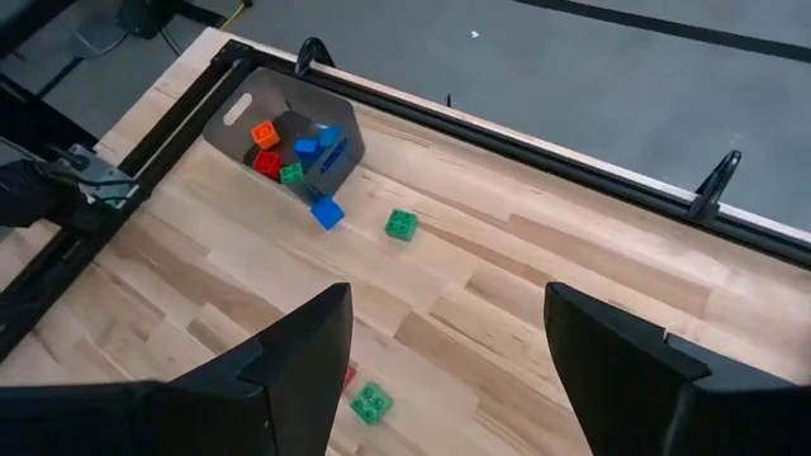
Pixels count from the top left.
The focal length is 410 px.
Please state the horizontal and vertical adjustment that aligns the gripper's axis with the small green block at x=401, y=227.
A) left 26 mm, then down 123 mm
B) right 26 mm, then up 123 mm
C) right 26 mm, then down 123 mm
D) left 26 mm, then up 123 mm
A
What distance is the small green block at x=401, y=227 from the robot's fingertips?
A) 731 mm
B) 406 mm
B
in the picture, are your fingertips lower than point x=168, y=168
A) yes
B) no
A
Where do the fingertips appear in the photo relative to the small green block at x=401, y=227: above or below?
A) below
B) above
A
